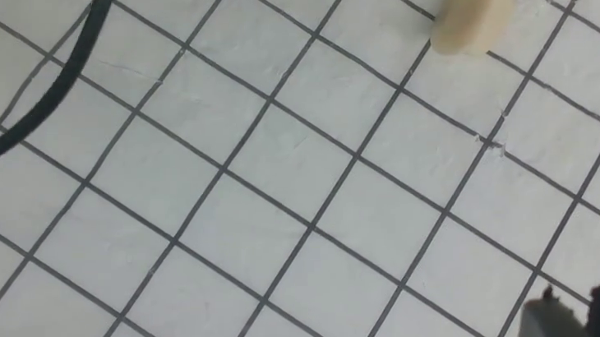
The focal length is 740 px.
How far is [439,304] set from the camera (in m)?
0.333

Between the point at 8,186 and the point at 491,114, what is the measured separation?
0.225 m

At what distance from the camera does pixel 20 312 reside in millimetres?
319

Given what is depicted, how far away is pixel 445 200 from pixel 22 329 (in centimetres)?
19.5

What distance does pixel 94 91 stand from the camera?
34.3 centimetres

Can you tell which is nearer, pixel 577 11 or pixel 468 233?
pixel 468 233

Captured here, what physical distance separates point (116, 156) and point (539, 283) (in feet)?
0.655

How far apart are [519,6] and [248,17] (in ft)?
0.434

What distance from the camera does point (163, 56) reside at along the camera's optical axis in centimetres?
35.0

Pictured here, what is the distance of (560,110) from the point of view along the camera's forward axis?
358 millimetres

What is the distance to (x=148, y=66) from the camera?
13.70 inches

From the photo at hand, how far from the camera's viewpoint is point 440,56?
36.0cm

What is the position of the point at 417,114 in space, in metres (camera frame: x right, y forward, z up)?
(0.055, 0.352, 0.025)

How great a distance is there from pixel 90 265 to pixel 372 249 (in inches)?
4.95

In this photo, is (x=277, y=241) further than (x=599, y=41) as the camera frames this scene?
No

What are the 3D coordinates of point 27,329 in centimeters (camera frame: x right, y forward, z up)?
(-11.7, 31.8, -6.9)

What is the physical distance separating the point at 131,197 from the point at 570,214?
20.1cm

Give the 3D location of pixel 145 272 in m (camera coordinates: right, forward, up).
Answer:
(-0.068, 0.327, -0.046)

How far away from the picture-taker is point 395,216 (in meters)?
0.341

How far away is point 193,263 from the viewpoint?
0.329 metres

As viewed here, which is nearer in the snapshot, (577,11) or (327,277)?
(327,277)
